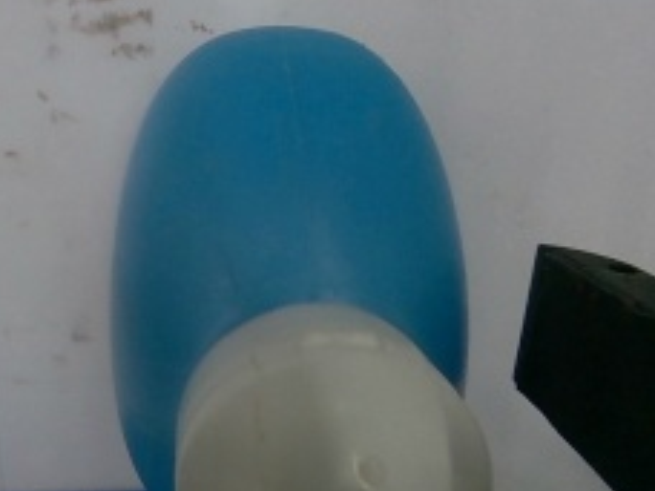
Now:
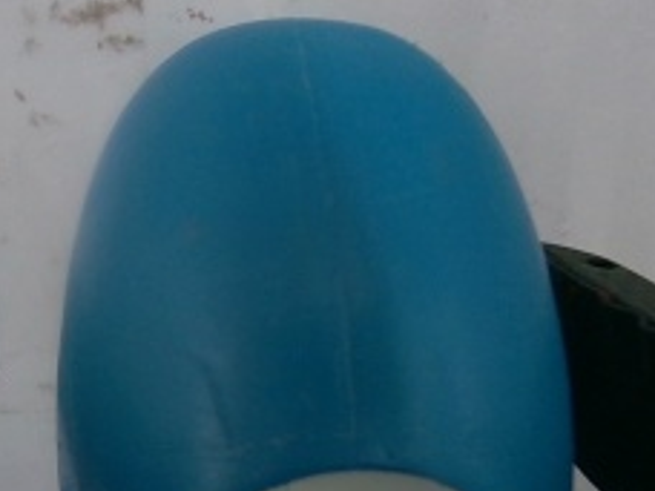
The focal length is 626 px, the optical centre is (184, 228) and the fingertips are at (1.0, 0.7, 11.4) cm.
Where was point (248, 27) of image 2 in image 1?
[244, 33]
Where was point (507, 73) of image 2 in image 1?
[469, 81]
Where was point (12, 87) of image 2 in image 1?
[36, 88]
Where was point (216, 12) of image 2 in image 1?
[216, 25]
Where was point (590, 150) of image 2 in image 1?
[542, 149]
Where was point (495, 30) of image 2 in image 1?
[458, 44]
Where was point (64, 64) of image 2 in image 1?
[82, 68]
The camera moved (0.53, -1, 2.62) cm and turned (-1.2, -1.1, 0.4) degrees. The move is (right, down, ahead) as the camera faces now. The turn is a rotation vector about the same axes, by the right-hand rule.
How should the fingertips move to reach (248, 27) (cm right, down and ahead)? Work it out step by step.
Same point in image 1: (244, 33)
Lens distortion: small
Corrected for the turn = (244, 33) rotated by (1.2, 1.1, -0.4) degrees = (255, 18)
Parallax in y = 18 - 27 = -9 px, too small to triangulate
Depth by eye: about 10.3 cm
Right of the camera = (x - centre x) * depth / focal length = (248 - 184) * 10.3 / 626 = 1.1 cm
Down from the camera = (y - centre y) * depth / focal length = (27 - 228) * 10.3 / 626 = -3.3 cm
From the fingertips = (right, down, depth) - fingertips = (1.1, -3.3, 10.3) - (1.0, 0.7, 11.4) = (0.1, -4.0, -1.1) cm
Would the fingertips close on that exact spot? no
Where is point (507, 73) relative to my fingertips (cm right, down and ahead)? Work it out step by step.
Same point in image 1: (469, 81)
Lens distortion: small
Corrected for the turn = (469, 81) rotated by (1.2, 1.1, -0.4) degrees = (484, 64)
Parallax in x = 484 - 507 = -23 px
Pixels from centre = 484 - 184 = 300 px
Depth = (focal length * move right - pixels from centre * move ahead) / parallax = (626 * 0.53 - 300 * 2.62) / (-23) = (331.78 - 786) / (-23) = -454.22 / (-23) = 19.7 cm
Right of the camera = (x - centre x) * depth / focal length = (507 - 184) * 19.7 / 626 = 10.2 cm
Down from the camera = (y - centre y) * depth / focal length = (73 - 228) * 19.7 / 626 = -4.9 cm
From the fingertips = (right, down, depth) - fingertips = (10.2, -4.9, 19.7) - (1.0, 0.7, 11.4) = (9.2, -5.6, 8.3) cm
Would the fingertips close on that exact spot? no
